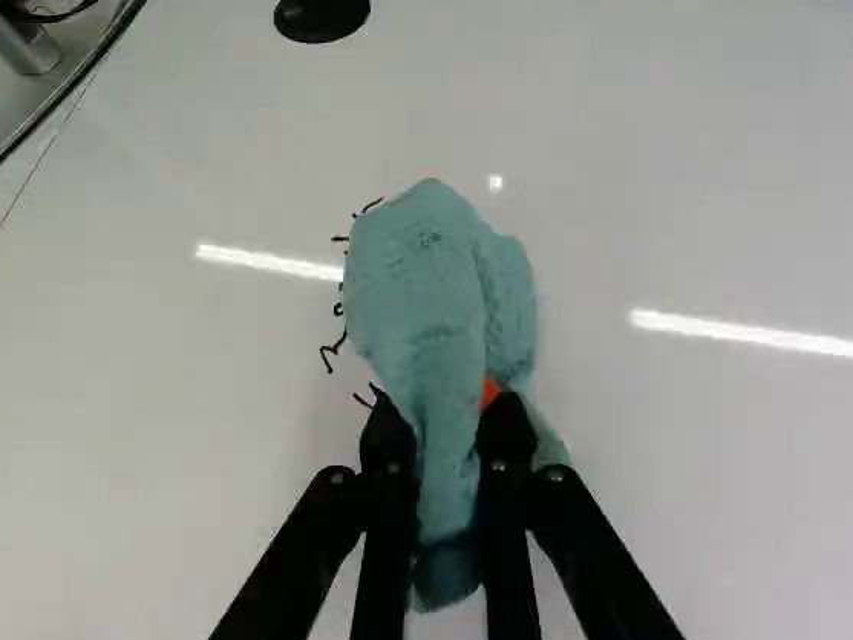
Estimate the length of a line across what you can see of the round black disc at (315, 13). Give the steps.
Physical size ≈ 8.4 cm
Opposite edges: (274, 13), (368, 13)
Size in the image = 368 - 274 = 94 px
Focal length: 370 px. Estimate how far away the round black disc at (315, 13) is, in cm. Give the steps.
Distance from the camera = focal length · physical size / size in the image = 370 · 8.4 / 94 = 33.1 cm
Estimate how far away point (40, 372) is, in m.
0.205
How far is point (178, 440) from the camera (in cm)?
19.2
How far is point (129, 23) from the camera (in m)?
0.326
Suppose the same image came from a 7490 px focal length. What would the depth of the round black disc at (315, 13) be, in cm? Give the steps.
Distance from the camera = focal length · physical size / size in the image = 7490 · 8.4 / 94 = 669.3 cm
